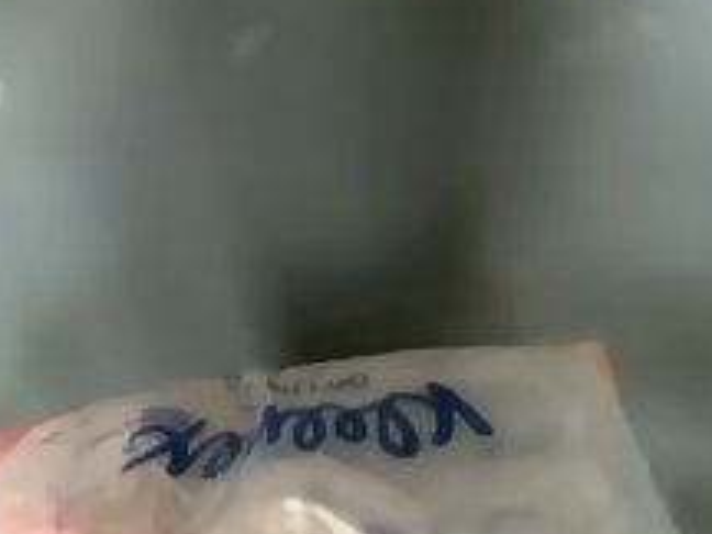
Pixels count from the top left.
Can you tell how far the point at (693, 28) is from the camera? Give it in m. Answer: 0.086 meters
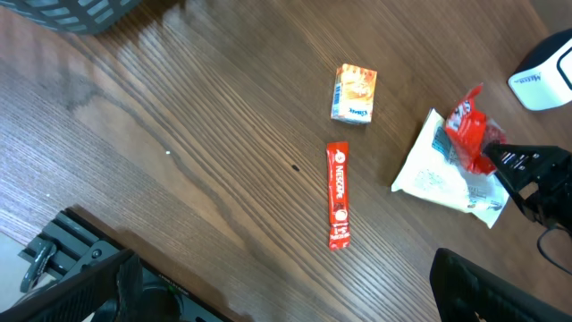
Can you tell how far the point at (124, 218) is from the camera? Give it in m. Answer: 0.347 meters
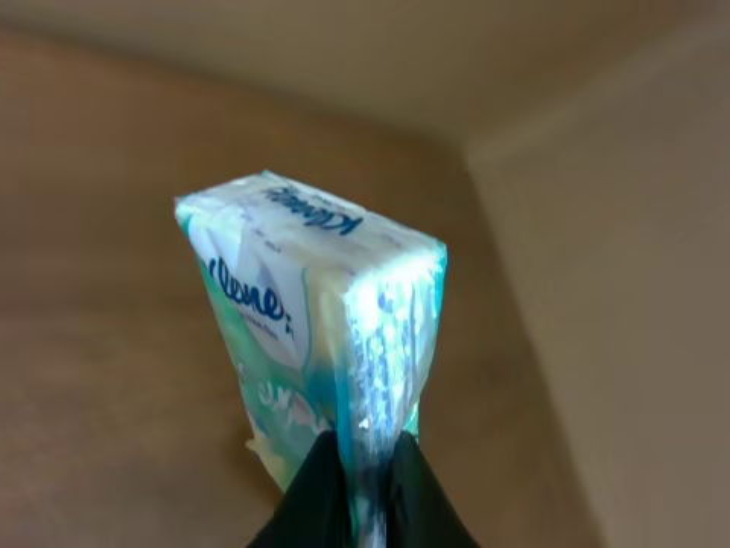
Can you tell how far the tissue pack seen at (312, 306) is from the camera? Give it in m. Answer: 0.075 meters
